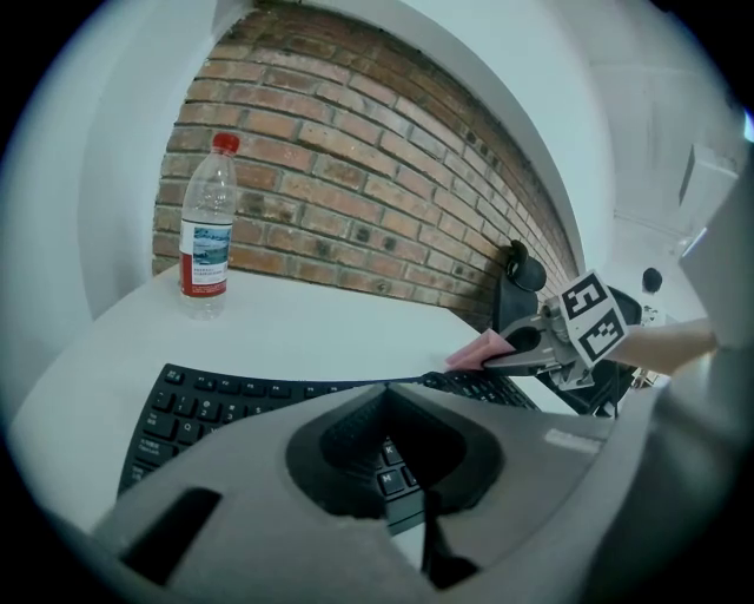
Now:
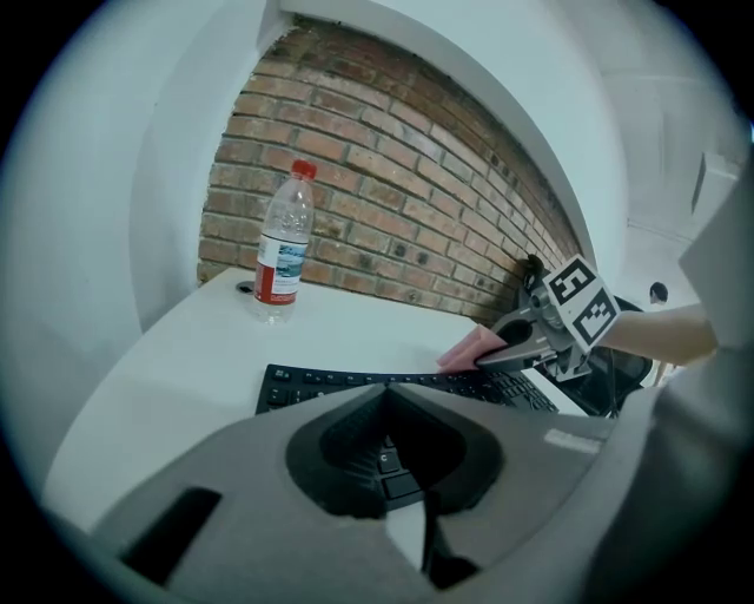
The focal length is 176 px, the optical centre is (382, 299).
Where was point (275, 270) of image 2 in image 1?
[192, 257]
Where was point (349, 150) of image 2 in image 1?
[301, 126]
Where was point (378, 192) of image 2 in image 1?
[334, 170]
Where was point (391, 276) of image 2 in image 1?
[354, 264]
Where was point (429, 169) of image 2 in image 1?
[394, 144]
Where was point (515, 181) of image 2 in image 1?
[495, 160]
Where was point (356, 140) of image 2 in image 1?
[309, 116]
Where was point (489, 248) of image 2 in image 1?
[467, 232]
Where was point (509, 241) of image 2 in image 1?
[490, 225]
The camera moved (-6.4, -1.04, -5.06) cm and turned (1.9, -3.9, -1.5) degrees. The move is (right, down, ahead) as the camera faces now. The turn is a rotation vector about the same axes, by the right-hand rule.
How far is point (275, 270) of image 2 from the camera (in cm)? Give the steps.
Match in image 1: (192, 257)
Lens distortion: too large to triangulate
Estimated depth ≈ 20.6 cm
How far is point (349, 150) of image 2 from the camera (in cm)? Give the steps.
Match in image 1: (301, 126)
Lens distortion: too large to triangulate
Estimated depth ≈ 33.6 cm
